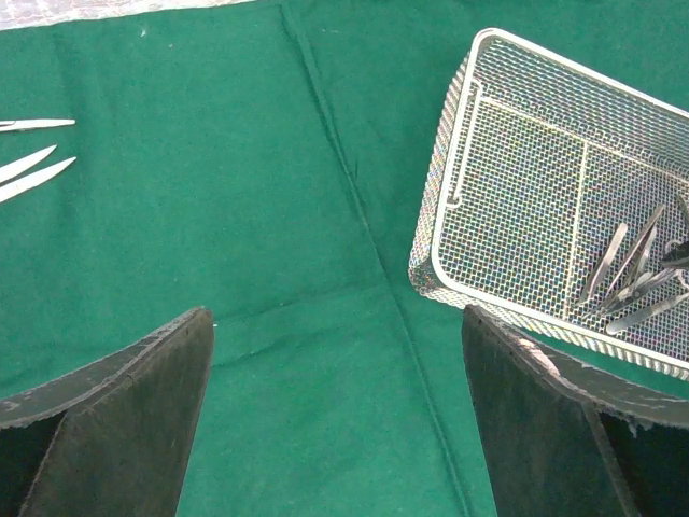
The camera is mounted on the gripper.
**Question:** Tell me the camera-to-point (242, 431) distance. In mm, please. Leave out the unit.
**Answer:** 352

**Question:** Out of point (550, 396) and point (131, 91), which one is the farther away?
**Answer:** point (131, 91)

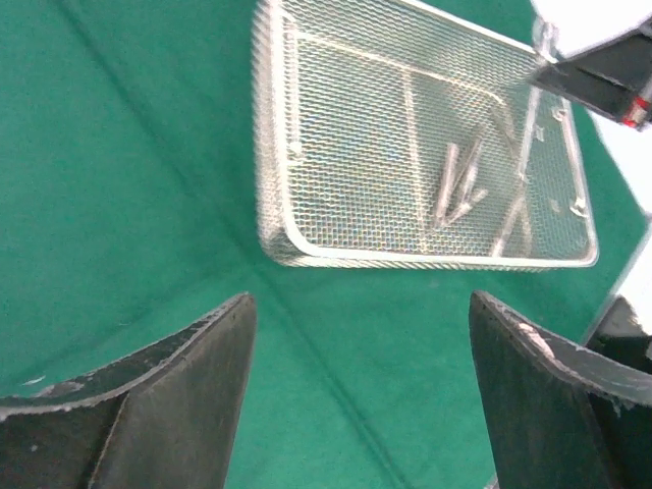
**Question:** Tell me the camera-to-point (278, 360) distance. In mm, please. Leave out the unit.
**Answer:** 339

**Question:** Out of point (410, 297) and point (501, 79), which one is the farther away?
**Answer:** point (501, 79)

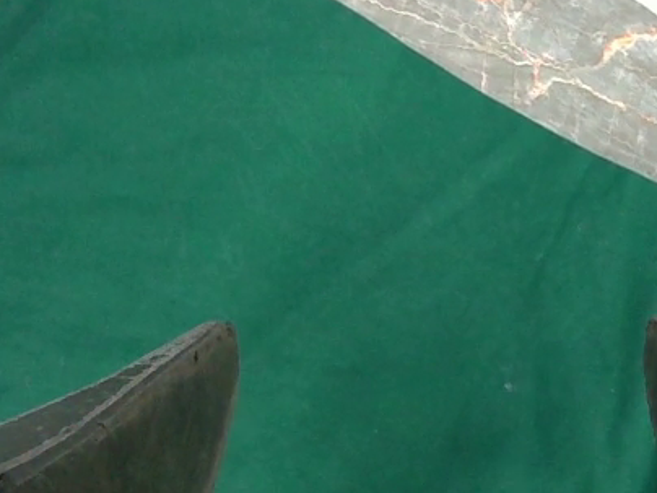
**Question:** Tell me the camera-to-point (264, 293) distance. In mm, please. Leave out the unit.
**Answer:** 388

